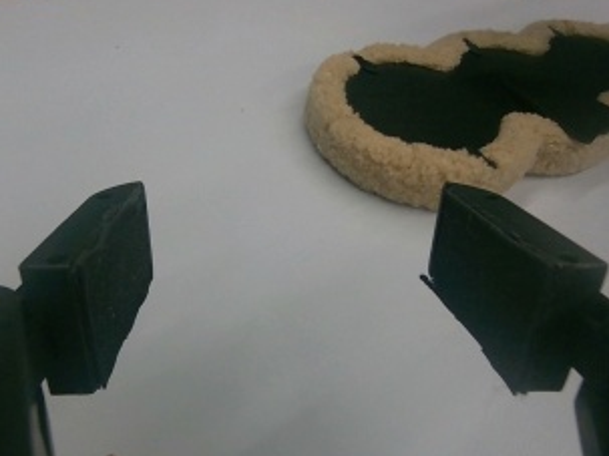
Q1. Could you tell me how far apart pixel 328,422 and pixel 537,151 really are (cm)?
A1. 18.7

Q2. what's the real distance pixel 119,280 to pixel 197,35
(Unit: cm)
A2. 29.6

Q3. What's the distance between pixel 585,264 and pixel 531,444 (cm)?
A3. 12.1

